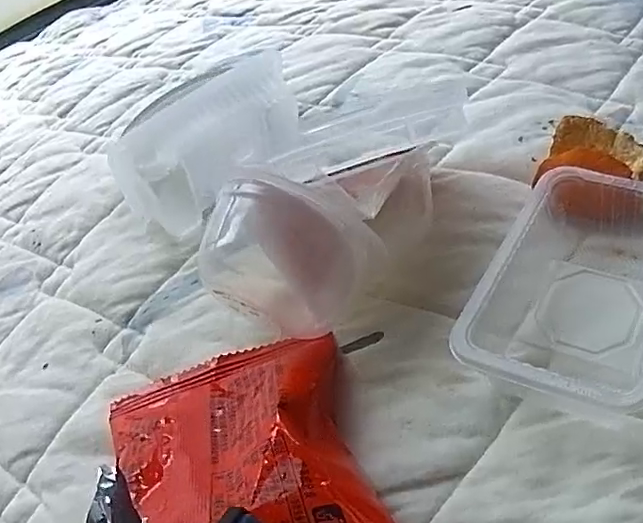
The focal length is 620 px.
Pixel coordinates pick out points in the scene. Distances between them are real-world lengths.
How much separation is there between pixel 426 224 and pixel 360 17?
248 millimetres

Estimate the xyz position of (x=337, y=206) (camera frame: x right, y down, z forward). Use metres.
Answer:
(0.005, -0.017, 0.195)

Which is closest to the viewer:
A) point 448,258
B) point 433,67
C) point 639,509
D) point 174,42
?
point 639,509

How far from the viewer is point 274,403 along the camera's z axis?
17.2cm

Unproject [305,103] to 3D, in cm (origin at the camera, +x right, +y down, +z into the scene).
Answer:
(-1.2, -8.7, 33.6)

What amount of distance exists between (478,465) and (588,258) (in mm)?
90

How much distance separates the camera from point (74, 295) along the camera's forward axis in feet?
0.910

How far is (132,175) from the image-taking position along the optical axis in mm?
254

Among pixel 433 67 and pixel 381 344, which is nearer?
pixel 381 344

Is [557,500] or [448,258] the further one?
[448,258]

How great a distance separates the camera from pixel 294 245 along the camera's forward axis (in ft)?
0.649

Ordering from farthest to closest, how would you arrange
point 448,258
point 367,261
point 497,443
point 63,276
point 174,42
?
point 174,42, point 63,276, point 448,258, point 367,261, point 497,443

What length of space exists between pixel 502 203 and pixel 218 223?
11.2 centimetres

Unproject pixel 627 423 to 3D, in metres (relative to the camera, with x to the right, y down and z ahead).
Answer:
(0.088, 0.047, 0.159)

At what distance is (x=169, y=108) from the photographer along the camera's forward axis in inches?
9.94

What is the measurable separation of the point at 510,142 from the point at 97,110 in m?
0.297

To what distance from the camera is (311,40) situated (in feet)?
1.306

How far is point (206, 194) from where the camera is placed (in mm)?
272

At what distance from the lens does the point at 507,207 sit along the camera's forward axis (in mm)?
237

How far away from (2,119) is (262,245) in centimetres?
40.5

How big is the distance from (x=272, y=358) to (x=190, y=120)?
115mm

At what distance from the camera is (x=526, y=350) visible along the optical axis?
188 mm

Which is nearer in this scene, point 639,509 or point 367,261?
point 639,509
